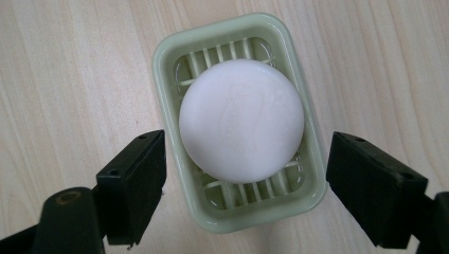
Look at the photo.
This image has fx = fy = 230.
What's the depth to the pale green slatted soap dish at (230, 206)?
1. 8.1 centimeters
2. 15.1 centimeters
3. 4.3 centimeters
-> 2.
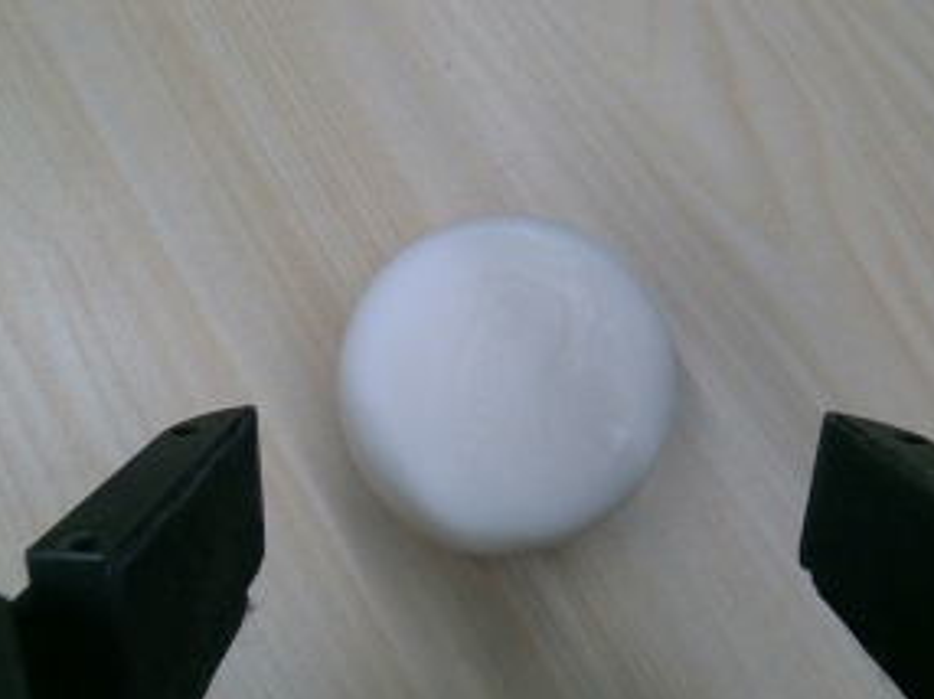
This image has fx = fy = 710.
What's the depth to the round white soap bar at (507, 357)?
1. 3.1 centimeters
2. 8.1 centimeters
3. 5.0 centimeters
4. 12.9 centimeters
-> 4.
